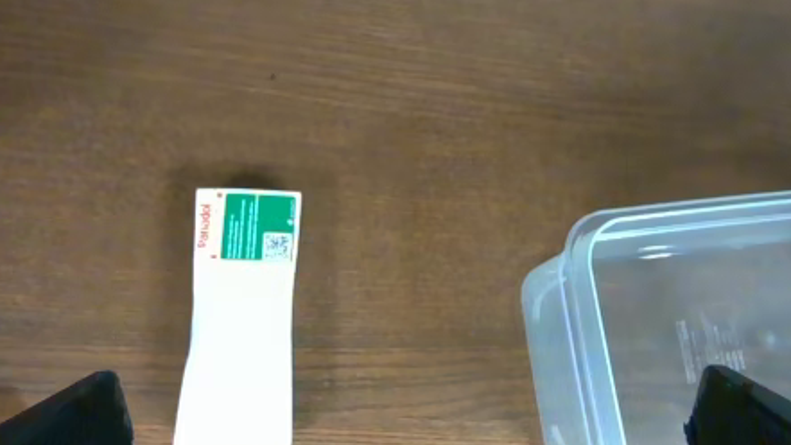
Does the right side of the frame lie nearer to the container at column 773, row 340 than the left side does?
Yes.
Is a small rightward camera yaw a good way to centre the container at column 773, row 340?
Yes.
